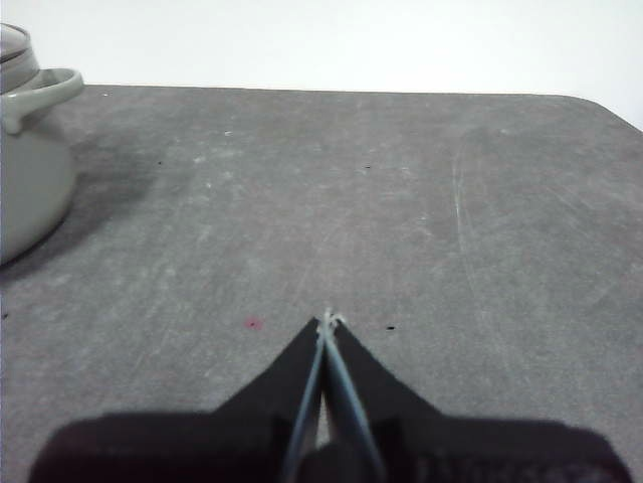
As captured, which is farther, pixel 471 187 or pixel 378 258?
pixel 471 187

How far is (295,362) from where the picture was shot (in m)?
0.098

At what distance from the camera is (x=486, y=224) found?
39.7 centimetres

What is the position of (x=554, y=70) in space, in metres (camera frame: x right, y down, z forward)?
(0.343, -0.258, 0.696)

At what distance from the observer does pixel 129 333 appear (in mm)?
283

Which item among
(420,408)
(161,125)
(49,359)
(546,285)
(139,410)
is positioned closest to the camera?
(420,408)

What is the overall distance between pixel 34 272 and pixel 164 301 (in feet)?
0.347

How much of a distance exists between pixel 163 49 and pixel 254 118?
8.15 inches

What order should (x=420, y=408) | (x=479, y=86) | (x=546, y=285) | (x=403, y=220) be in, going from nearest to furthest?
(x=420, y=408) → (x=546, y=285) → (x=403, y=220) → (x=479, y=86)

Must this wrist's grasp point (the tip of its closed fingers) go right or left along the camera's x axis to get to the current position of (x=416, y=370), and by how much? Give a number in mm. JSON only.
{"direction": "right", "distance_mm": 50}

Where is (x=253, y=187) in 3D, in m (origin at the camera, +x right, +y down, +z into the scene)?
(-0.075, -0.052, 0.446)

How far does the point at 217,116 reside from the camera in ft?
2.005

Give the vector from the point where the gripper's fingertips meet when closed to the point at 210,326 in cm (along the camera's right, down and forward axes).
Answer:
(-7.7, 2.6, 16.7)

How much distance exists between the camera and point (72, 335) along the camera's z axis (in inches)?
11.03

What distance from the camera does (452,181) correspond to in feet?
1.528

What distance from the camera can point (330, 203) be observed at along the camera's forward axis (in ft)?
1.392

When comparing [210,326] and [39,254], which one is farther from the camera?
[39,254]

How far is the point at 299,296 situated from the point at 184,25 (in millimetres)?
531

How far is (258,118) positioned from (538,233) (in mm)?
384

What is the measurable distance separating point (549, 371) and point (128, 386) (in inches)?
9.44

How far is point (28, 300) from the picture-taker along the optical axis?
1.002 ft

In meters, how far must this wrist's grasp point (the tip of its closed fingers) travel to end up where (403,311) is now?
0.190

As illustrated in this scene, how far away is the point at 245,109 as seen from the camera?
0.638 m

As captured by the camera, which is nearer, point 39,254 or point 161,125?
point 39,254

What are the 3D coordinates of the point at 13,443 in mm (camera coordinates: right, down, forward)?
(-155, 100, 221)

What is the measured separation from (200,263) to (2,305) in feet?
0.423

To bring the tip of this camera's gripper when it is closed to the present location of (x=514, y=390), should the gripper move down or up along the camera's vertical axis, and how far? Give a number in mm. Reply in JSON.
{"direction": "down", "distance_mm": 55}
